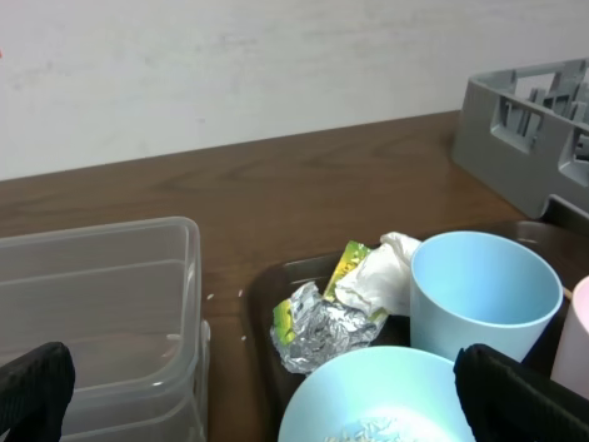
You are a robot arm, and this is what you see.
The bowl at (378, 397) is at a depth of 23 cm.
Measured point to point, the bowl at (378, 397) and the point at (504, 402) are 16 cm apart.
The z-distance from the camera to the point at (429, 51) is 61 cm.
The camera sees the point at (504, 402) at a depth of 8 cm.
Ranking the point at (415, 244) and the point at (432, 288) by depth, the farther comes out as the point at (415, 244).
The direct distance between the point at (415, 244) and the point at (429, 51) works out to 40 cm.
